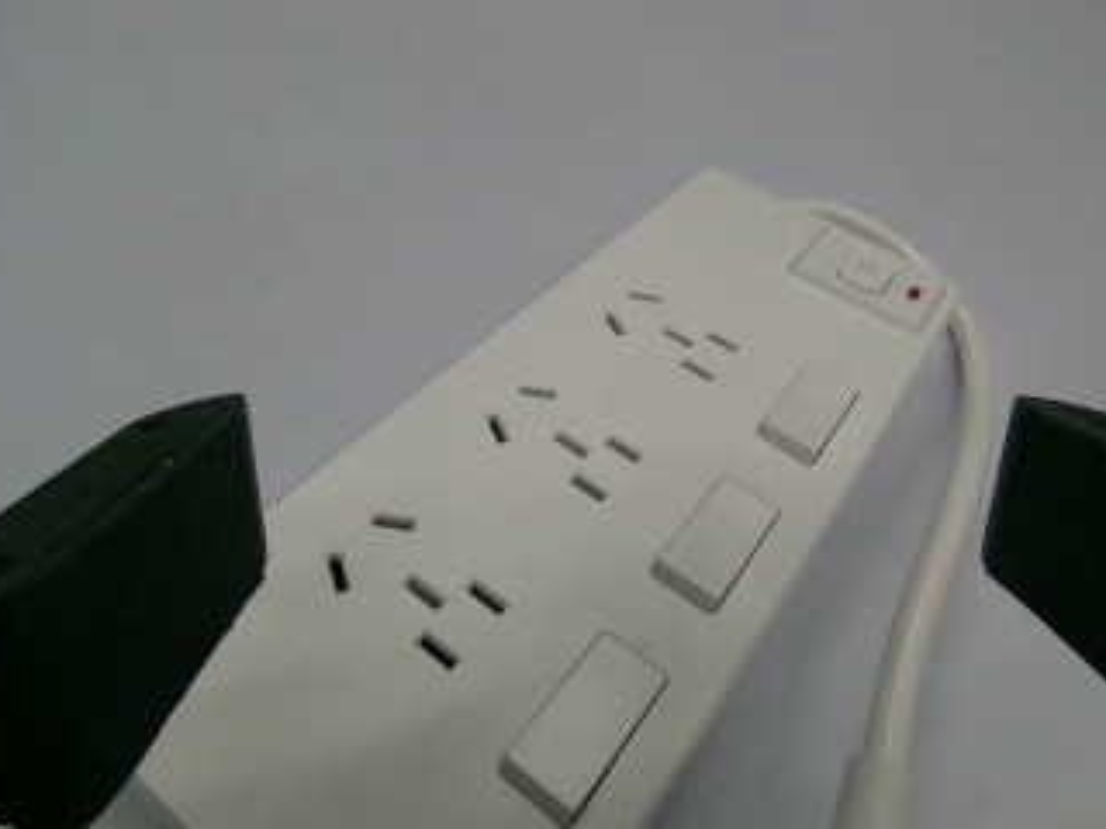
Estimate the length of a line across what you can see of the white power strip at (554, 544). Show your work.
Real span ≈ 8.6 cm
Edge pixels: (369, 431), (744, 659)
Span in the image = √((744 − 369)² + (659 − 431)²) = 439 px
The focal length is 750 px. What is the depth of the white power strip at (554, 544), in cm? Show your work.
Depth = focal length × real span / span in the image = 750 × 8.6 / 439 = 14.7 cm
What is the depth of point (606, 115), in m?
0.299
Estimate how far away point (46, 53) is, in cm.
28.5
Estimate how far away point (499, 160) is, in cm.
27.1
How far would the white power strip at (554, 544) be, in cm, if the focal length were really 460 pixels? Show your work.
Depth = focal length × real span / span in the image = 460 × 8.6 / 439 = 9.0 cm
